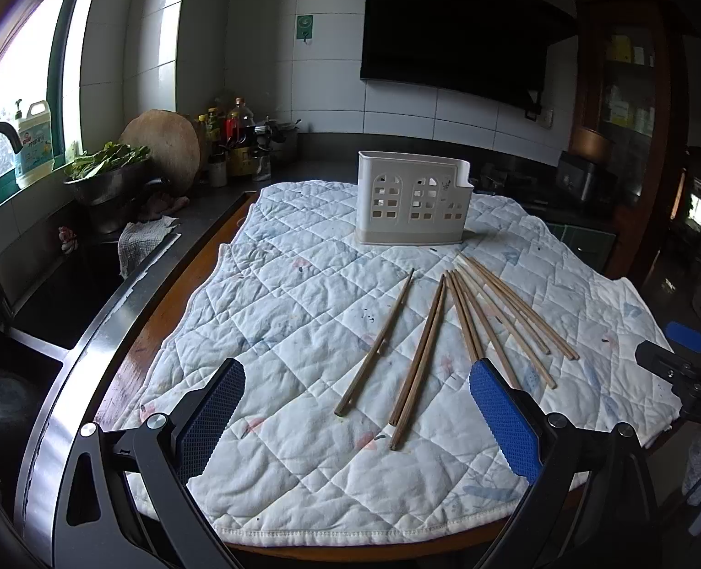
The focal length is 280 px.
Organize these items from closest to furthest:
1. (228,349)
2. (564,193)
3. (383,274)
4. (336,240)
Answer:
(228,349), (383,274), (336,240), (564,193)

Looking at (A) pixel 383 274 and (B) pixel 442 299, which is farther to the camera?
(A) pixel 383 274

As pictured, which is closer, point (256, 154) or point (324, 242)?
point (324, 242)

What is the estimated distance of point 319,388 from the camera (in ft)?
0.782

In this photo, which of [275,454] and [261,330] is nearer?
[275,454]

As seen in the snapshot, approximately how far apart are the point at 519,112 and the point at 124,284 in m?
1.659

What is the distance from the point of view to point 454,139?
1162mm

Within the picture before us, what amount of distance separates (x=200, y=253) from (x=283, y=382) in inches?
12.81

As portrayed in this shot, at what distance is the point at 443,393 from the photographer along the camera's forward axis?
0.767ft

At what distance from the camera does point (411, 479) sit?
168 millimetres

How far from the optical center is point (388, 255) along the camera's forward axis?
427mm

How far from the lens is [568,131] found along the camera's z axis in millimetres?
1054

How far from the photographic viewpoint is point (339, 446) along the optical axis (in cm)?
19.2

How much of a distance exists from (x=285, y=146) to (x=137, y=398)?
1.031m

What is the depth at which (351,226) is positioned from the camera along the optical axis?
51.8 cm

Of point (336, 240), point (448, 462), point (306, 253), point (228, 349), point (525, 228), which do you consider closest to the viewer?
point (448, 462)

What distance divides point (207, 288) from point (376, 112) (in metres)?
1.123

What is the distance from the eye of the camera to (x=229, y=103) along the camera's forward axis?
38.86 inches

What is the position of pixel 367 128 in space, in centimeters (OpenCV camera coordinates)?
(7.5, -71.0, 114.4)

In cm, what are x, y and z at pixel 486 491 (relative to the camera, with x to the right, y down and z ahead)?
(10.2, 15.8, 15.3)

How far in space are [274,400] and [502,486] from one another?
0.205m

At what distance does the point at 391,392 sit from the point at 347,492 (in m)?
0.099

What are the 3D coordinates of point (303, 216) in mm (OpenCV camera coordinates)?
(-94, -136, 550)
